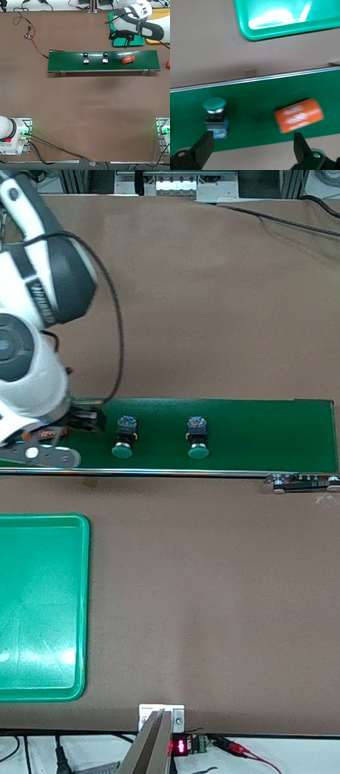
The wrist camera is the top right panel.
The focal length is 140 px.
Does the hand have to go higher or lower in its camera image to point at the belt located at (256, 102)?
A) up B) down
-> A)
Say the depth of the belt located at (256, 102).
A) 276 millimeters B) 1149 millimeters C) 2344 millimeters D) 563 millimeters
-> A)
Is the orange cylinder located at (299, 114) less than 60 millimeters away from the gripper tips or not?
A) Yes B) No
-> B)
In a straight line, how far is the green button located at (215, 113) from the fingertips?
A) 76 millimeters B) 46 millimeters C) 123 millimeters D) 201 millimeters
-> C)
